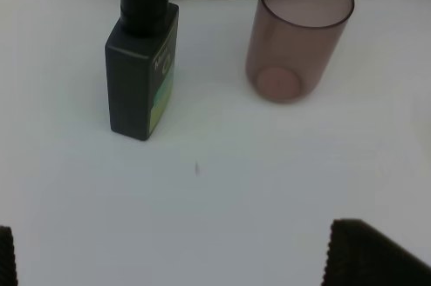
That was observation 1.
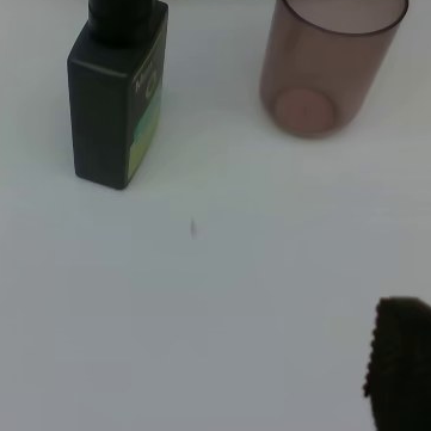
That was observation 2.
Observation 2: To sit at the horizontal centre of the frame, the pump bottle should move right.
